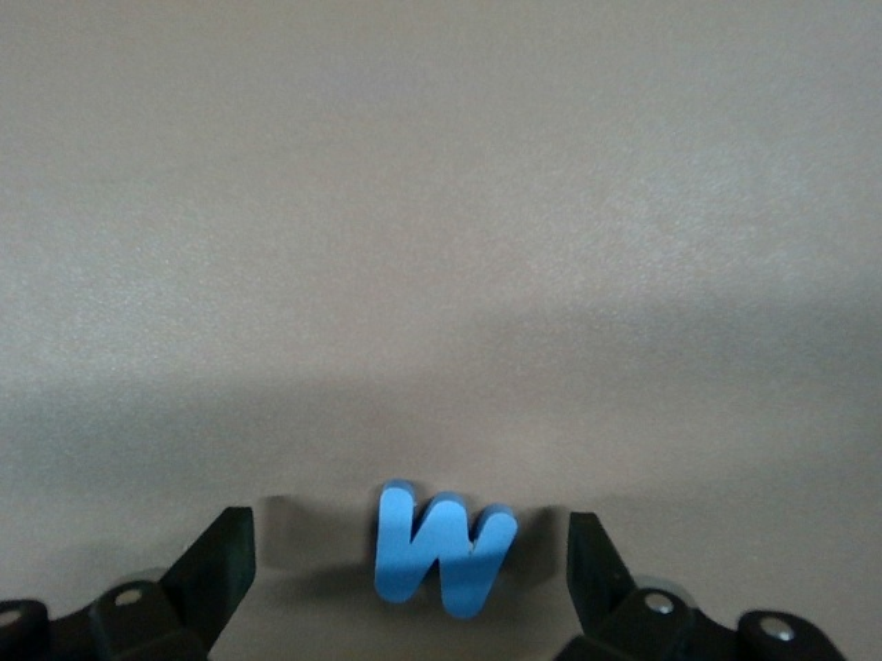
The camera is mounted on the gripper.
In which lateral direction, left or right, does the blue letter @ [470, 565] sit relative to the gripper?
Right.
